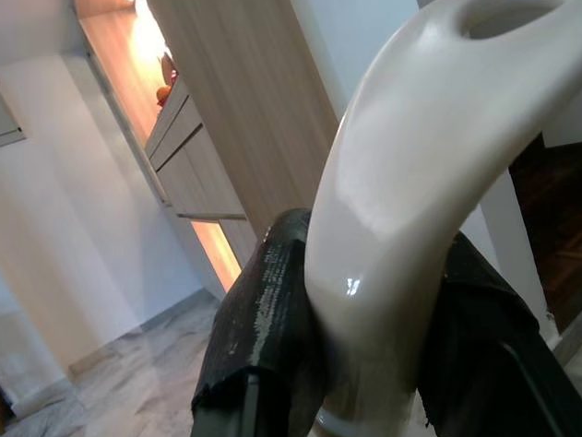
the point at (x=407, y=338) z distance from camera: 6.2 cm
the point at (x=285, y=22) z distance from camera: 103.2 cm
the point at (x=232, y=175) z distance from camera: 103.7 cm
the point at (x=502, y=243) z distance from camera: 93.2 cm
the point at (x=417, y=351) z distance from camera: 6.5 cm
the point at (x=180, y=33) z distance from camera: 93.9 cm
